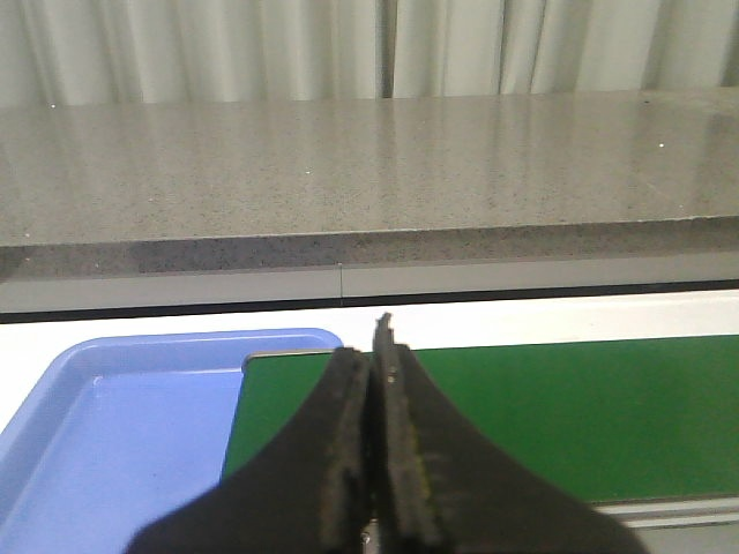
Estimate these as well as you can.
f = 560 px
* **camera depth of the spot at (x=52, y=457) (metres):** 0.45
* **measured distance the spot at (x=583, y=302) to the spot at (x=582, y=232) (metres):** 0.08
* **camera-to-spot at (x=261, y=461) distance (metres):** 0.07
